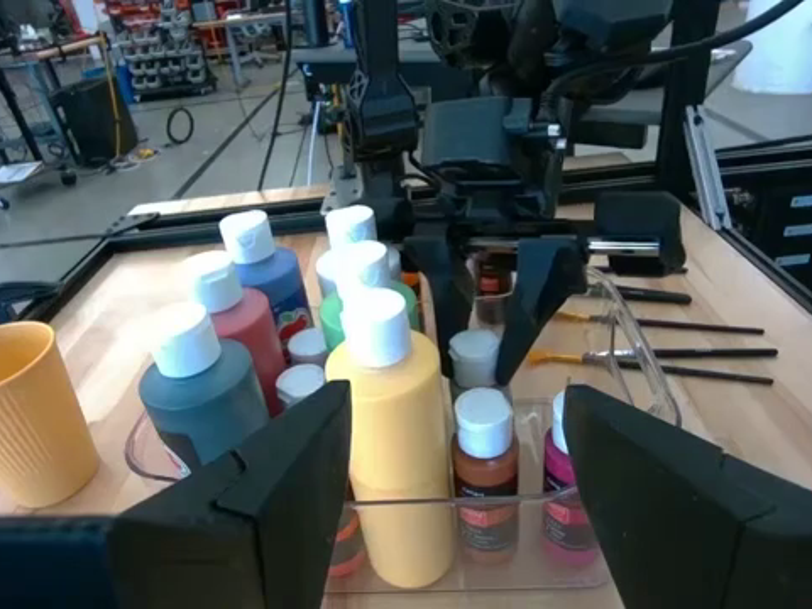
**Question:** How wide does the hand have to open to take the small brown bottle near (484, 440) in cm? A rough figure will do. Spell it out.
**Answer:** three centimetres

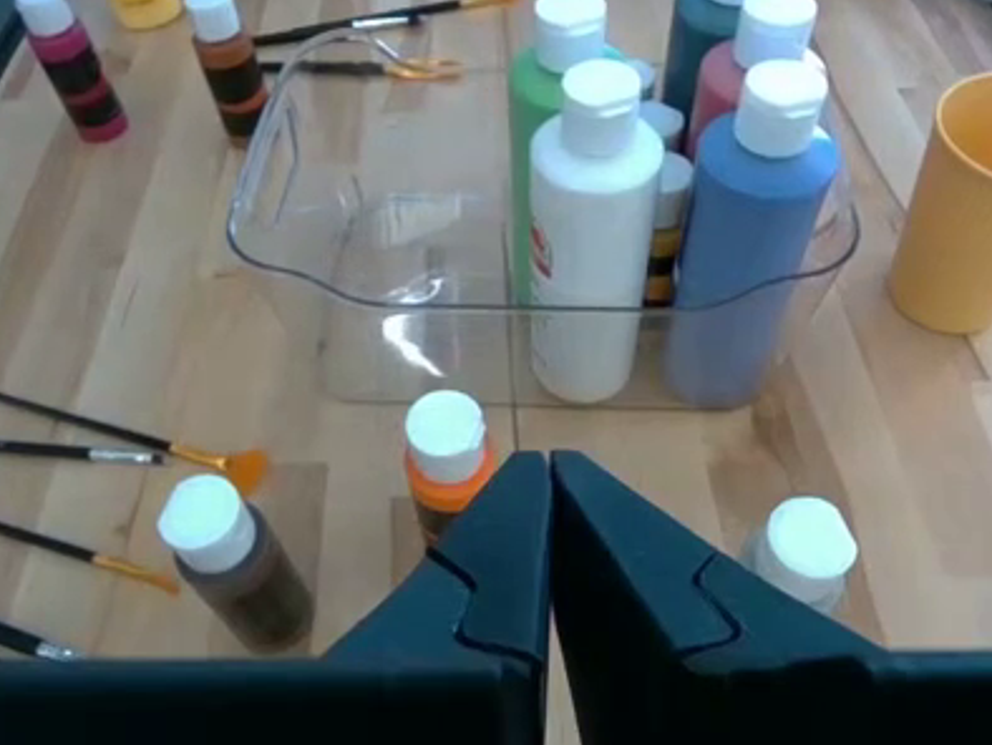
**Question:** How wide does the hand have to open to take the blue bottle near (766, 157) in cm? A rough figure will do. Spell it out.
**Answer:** four centimetres

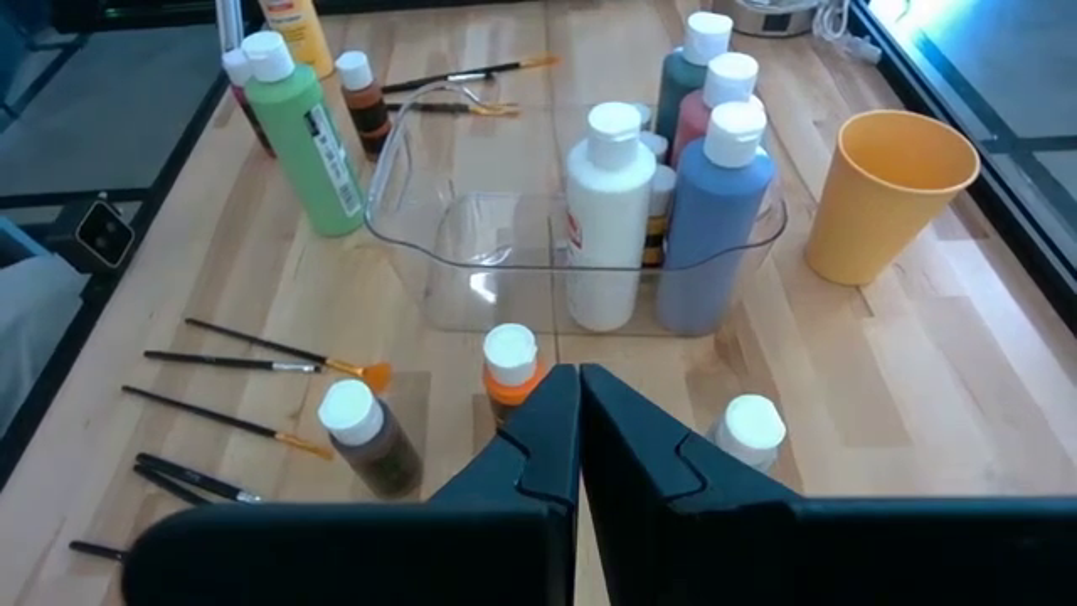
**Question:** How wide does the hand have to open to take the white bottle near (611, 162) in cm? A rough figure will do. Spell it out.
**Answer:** four centimetres

